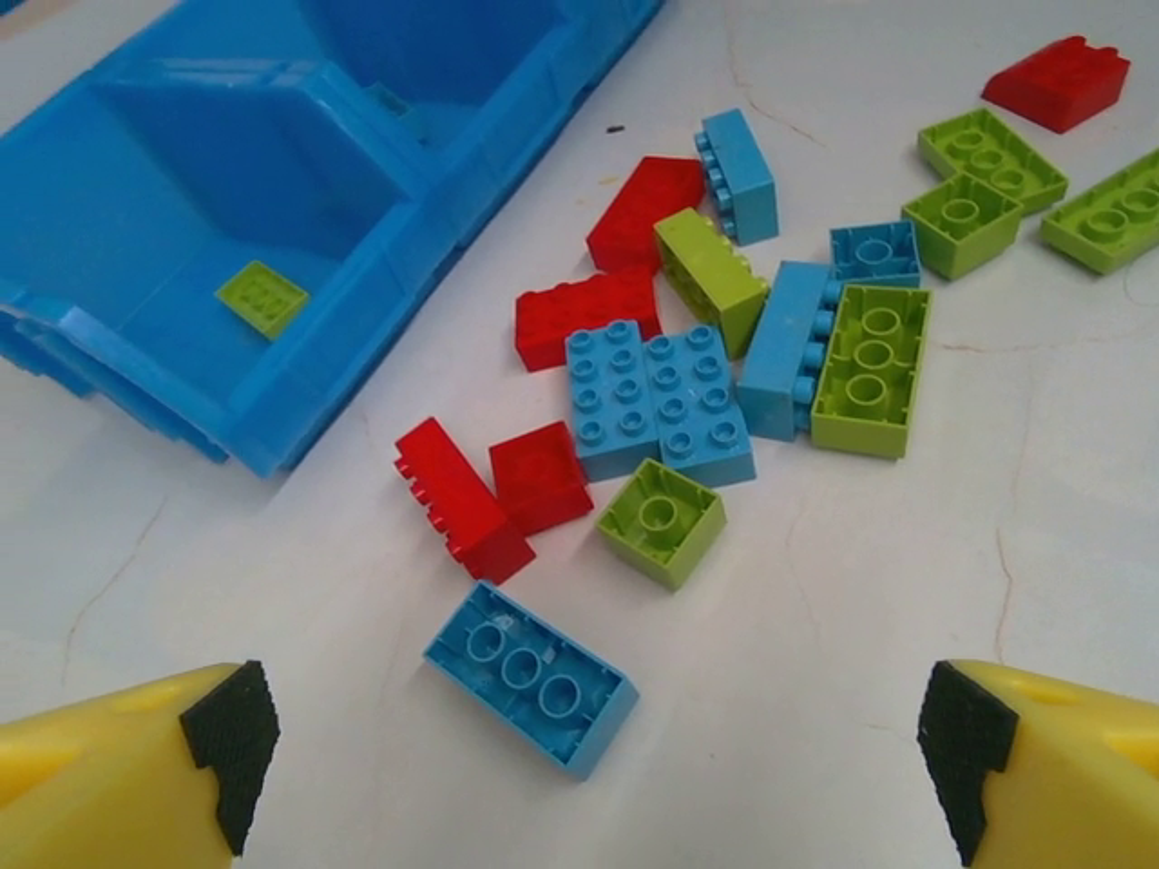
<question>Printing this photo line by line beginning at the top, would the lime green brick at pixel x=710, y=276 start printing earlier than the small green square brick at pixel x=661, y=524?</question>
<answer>yes</answer>
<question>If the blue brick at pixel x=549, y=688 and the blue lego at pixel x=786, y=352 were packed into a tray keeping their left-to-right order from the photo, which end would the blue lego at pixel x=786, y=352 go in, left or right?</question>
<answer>right</answer>
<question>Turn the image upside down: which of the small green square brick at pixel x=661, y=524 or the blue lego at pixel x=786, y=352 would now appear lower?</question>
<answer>the blue lego</answer>
